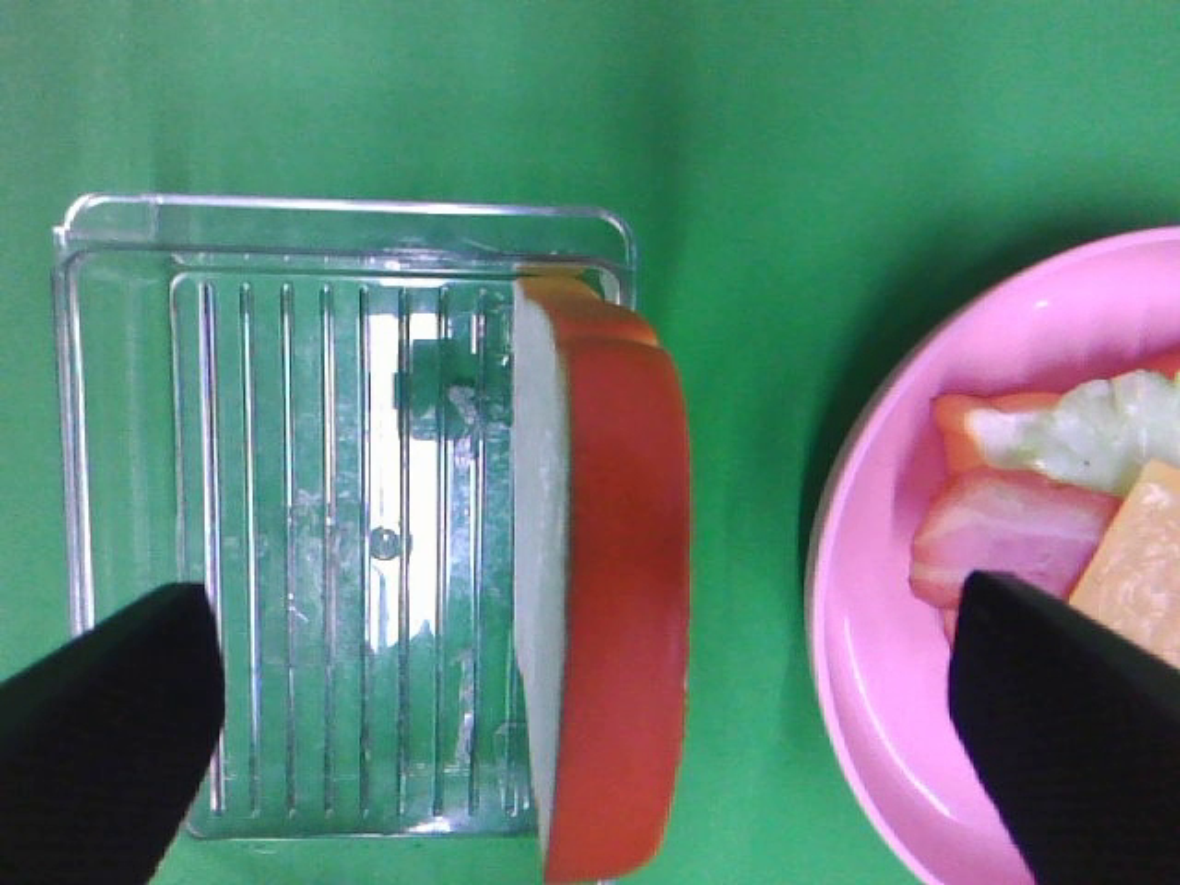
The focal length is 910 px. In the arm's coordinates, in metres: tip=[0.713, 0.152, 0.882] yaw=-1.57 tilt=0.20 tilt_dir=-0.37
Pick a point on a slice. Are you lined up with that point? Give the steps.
Slice: pixel (600, 432)
Going straight down, the gripper lands at: (577, 600)
Error right in the picture ≈ 0.004 m
Error up in the picture ≈ 0.023 m
Picture right, in the arm's axes = (cos(yaw), sin(yaw)) = (cos(-1.57), sin(-1.57)) = (0.001, -1.000)
Picture up, in the arm's axes = (-sin(yaw), cos(yaw)) = (1.000, 0.001)
Move = error right × picture right + error up × picture up = 0.004 × (0.001, -1.000) + 0.023 × (1.000, 0.001) = (0.023, -0.004) m
Goal = tip + move = (0.713, 0.152) + (0.023, -0.004) = (0.736, 0.148) m
Length of the move = √(0.023² + (-0.004)²) = 0.023 m
Lined up (within 0.02 m)? 0.023 ≥ 0.02, so no
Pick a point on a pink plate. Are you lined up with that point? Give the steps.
Pink plate: pixel (1096, 308)
Going straight down, the gripper lands at: (577, 600)
Error right in the picture ≈ 0.161 m
Error up in the picture ≈ 0.035 m
Picture right, in the arm's axes = (cos(yaw), sin(yaw)) = (cos(-1.57), sin(-1.57)) = (0.001, -1.000)
Picture up, in the arm's axes = (-sin(yaw), cos(yaw)) = (1.000, 0.001)
Move = error right × picture right + error up × picture up = 0.161 × (0.001, -1.000) + 0.035 × (1.000, 0.001) = (0.035, -0.161) m
Goal = tip + move = (0.713, 0.152) + (0.035, -0.161) = (0.748, -0.009) m
Length of the move = √(0.035² + (-0.161)²) = 0.165 m
Lined up (within 0.02 m)? 0.165 ≥ 0.02, so no
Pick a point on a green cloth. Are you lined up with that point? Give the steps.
Green cloth: pixel (825, 170)
Going straight down, the gripper lands at: (577, 600)
Error right in the picture ≈ 0.083 m
Error up in the picture ≈ 0.073 m
Picture right, in the arm's axes = (cos(yaw), sin(yaw)) = (cos(-1.57), sin(-1.57)) = (0.001, -1.000)
Picture up, in the arm's axes = (-sin(yaw), cos(yaw)) = (1.000, 0.001)
Move = error right × picture right + error up × picture up = 0.083 × (0.001, -1.000) + 0.073 × (1.000, 0.001) = (0.073, -0.083) m
Goal = tip + move = (0.713, 0.152) + (0.073, -0.083) = (0.786, 0.069) m
Length of the move = √(0.073² + (-0.083)²) = 0.111 m
Lined up (within 0.02 m)? 0.111 ≥ 0.02, so no
